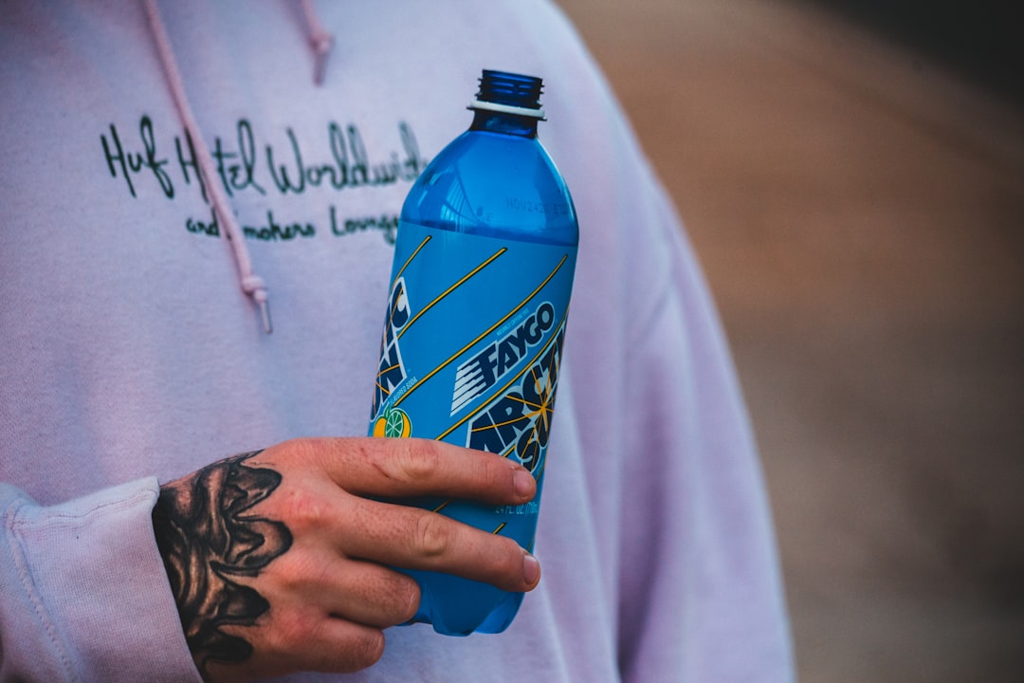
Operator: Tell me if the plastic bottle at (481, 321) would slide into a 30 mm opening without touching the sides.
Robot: nope
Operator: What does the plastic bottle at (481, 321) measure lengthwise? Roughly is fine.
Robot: ~234 mm
